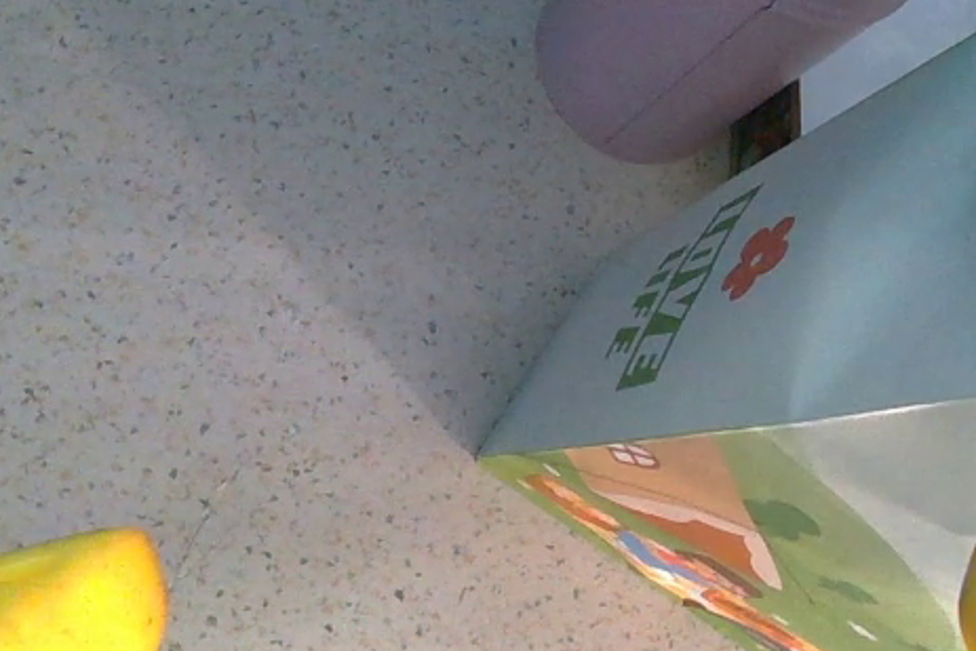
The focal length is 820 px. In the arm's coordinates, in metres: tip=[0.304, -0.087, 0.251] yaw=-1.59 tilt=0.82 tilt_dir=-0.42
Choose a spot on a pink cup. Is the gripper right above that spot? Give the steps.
Pink cup: at (686, 15)
Where the gripper would land: (318, 525)
Gap right in the picture ≈ 0.101 m
Gap up in the picture ≈ 0.175 m
Picture right, in the arm's axes = (cos(yaw), sin(yaw)) = (cos(-1.59), sin(-1.59)) = (-0.019, -1.000)
Picture up, in the arm's axes = (-sin(yaw), cos(yaw)) = (1.000, -0.019)
Move = gap right × picture right + gap up × picture up = 0.101 × (-0.019, -1.000) + 0.175 × (1.000, -0.019) = (0.173, -0.104) m
Target = tip + move = (0.304, -0.087) + (0.173, -0.104) = (0.477, -0.191) m
Distance to move = √(0.173² + (-0.104)²) = 0.202 m
Lined up (within 0.02 m)? 0.202 ≥ 0.02, so no
